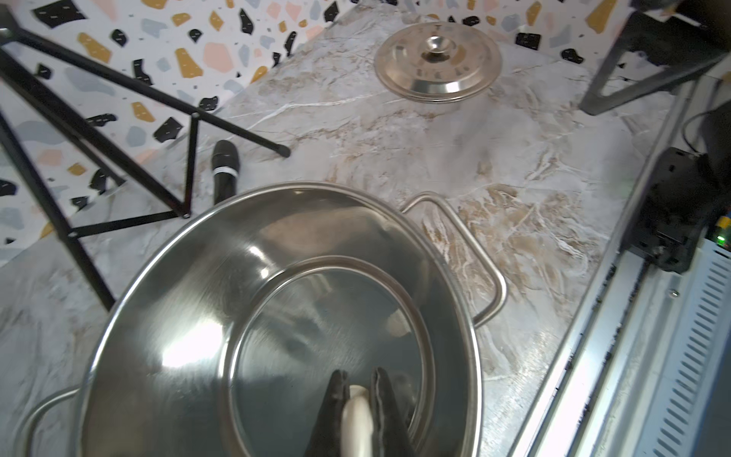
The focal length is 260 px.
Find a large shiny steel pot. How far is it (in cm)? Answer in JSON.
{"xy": [300, 283], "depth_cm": 36.1}
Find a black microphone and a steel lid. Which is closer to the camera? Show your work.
Black microphone: pixel (224, 159), depth ≈ 42.7 cm
Steel lid: pixel (438, 61), depth ≈ 53.4 cm
Depths: 42.7 < 53.4
Closer: black microphone
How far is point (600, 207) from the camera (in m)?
0.380
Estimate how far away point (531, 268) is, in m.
0.348
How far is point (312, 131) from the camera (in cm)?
49.4
